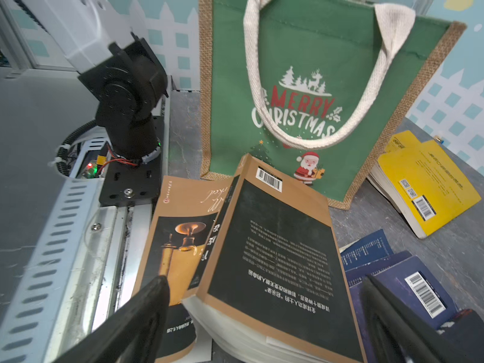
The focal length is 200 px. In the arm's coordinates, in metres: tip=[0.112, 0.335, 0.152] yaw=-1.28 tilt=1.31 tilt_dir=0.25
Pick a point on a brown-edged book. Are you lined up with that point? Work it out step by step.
Brown-edged book: at (278, 252)
Going straight down, the gripper lands at: (251, 326)
Offset right in the image ≈ 0.024 m
Offset up in the image ≈ 0.060 m
Image right, in the arm's axes = (cos(yaw), sin(yaw)) = (cos(-1.28), sin(-1.28)) = (0.287, -0.958)
Image up, in the arm's axes = (-sin(yaw), cos(yaw)) = (0.958, 0.287)
Move = offset right × image right + offset up × image up = 0.024 × (0.287, -0.958) + 0.060 × (0.958, 0.287) = (0.064, -0.006) m
Goal = tip + move = (0.112, 0.335) + (0.064, -0.006) = (0.176, 0.329) m
Distance to move = √(0.064² + (-0.006)²) = 0.064 m
Lined up (within 0.02 m)? 0.064 ≥ 0.02, so no
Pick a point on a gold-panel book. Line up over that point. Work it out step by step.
Gold-panel book: at (181, 239)
Going straight down, the gripper lands at: (251, 326)
Offset right in the image ≈ -0.084 m
Offset up in the image ≈ 0.100 m
Image right, in the arm's axes = (cos(yaw), sin(yaw)) = (cos(-1.28), sin(-1.28)) = (0.287, -0.958)
Image up, in the arm's axes = (-sin(yaw), cos(yaw)) = (0.958, 0.287)
Move = offset right × image right + offset up × image up = -0.084 × (0.287, -0.958) + 0.100 × (0.958, 0.287) = (0.072, 0.109) m
Goal = tip + move = (0.112, 0.335) + (0.072, 0.109) = (0.184, 0.444) m
Distance to move = √(0.072² + 0.109²) = 0.131 m
Lined up before moving (within 0.02 m)? 0.131 ≥ 0.02, so no
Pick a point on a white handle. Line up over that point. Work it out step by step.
White handle: at (255, 63)
Going straight down, the gripper lands at: (251, 326)
Offset right in the image ≈ -0.022 m
Offset up in the image ≈ 0.189 m
Image right, in the arm's axes = (cos(yaw), sin(yaw)) = (cos(-1.28), sin(-1.28)) = (0.287, -0.958)
Image up, in the arm's axes = (-sin(yaw), cos(yaw)) = (0.958, 0.287)
Move = offset right × image right + offset up × image up = -0.022 × (0.287, -0.958) + 0.189 × (0.958, 0.287) = (0.175, 0.075) m
Goal = tip + move = (0.112, 0.335) + (0.175, 0.075) = (0.287, 0.410) m
Distance to move = √(0.175² + 0.075²) = 0.190 m
Lined up before moving (within 0.02 m)? 0.190 ≥ 0.02, so no
